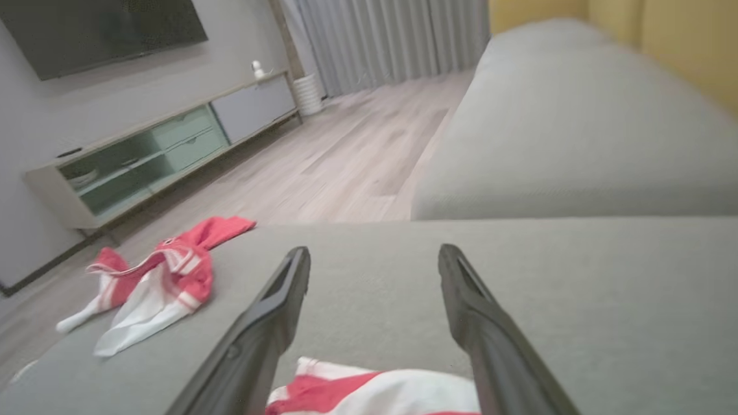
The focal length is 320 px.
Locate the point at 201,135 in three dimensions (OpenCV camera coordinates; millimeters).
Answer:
(-1137, -485, 2192)

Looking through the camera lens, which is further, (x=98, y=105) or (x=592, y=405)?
(x=98, y=105)

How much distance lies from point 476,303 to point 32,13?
2545mm

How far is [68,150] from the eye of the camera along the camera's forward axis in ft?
5.97

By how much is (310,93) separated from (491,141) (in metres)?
3.04

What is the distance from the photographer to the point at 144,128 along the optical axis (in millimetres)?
1855

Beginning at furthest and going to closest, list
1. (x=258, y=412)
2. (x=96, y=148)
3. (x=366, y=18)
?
(x=366, y=18) > (x=96, y=148) > (x=258, y=412)

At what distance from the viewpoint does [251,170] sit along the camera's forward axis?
7.447 feet

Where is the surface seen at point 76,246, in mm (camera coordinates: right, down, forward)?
(-1747, 228, 1844)

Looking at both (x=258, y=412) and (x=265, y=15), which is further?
(x=265, y=15)

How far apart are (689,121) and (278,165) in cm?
207.5

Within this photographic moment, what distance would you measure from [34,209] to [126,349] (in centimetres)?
203.7

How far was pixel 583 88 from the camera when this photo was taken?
75.0 cm

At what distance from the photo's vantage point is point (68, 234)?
5.945ft

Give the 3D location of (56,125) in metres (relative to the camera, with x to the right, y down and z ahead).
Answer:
(-1.770, -0.468, 1.773)

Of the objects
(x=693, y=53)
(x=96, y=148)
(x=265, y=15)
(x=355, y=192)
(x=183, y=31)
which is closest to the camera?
(x=693, y=53)

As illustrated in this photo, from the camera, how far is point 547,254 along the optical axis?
1.027ft

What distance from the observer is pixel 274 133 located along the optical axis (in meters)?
3.16

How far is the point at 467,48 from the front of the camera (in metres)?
3.31

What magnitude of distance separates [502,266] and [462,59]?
3.55 metres

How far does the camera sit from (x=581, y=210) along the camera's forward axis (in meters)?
0.47

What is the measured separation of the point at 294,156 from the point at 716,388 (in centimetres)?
229.7

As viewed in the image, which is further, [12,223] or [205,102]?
[205,102]
